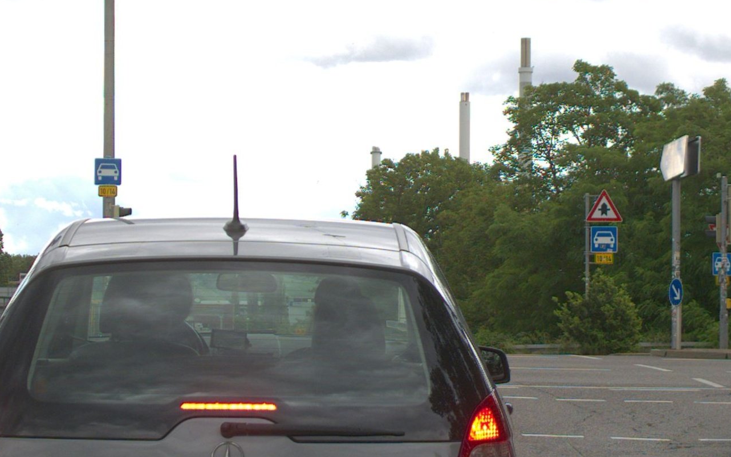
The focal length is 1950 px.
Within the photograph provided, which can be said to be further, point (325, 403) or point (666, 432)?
point (666, 432)

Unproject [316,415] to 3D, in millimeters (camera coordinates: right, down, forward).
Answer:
(-138, 522, 5481)

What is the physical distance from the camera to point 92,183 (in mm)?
43353

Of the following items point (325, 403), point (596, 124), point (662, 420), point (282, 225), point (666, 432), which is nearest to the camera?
point (325, 403)

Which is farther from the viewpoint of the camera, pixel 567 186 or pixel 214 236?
pixel 567 186

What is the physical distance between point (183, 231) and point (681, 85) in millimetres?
56501

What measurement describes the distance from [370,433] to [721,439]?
11.1 m

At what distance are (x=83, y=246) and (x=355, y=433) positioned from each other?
1.01 metres

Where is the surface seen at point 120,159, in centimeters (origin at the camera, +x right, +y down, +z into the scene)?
(-547, -152, 4347)

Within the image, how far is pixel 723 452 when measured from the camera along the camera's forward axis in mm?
14882

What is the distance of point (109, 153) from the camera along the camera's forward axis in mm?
43284

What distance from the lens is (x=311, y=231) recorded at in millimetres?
5739

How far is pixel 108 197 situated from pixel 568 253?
22.1 m

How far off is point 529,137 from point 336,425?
6975 cm

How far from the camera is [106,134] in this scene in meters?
43.4

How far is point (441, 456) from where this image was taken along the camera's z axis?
5.16 meters

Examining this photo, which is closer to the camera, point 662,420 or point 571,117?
point 662,420

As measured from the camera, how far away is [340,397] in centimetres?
519

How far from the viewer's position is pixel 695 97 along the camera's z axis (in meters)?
62.2

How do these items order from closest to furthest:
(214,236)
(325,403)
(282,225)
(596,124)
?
(325,403) → (214,236) → (282,225) → (596,124)

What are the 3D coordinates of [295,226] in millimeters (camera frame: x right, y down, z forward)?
(-215, -5, 6024)

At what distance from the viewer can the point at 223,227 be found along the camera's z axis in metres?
6.17

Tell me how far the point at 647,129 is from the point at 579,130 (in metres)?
2.60
